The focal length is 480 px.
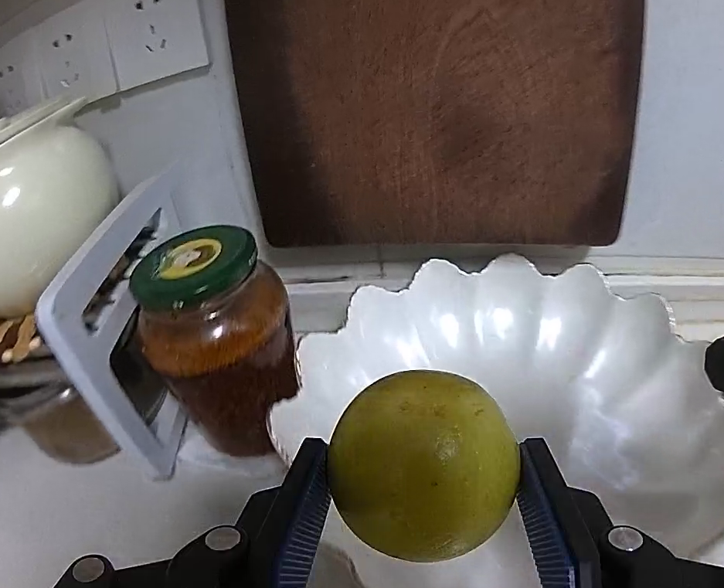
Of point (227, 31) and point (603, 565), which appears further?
point (227, 31)

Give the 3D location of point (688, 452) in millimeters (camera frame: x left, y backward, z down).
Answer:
(-201, -232, 97)

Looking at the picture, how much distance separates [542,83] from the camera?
10.37 inches

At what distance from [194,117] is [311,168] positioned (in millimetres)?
112

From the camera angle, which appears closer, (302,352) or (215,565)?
(215,565)

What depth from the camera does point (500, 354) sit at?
0.36 metres

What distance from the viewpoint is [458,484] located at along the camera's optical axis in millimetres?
89

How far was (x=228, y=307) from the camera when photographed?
266mm

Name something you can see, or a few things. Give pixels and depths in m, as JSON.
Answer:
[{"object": "white bowl", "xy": [622, 375], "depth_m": 0.308}]

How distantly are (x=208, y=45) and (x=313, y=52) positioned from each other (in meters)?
0.09

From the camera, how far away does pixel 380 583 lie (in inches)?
7.21

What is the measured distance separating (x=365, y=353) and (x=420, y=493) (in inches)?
9.68

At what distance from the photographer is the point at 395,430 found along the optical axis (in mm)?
95

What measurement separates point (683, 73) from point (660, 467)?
0.28 metres

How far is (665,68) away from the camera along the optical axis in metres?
0.26

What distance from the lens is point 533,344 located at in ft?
1.16

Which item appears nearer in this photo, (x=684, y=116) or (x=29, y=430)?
(x=684, y=116)

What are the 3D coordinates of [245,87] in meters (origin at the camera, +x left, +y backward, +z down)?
(0.082, -0.296, -0.140)
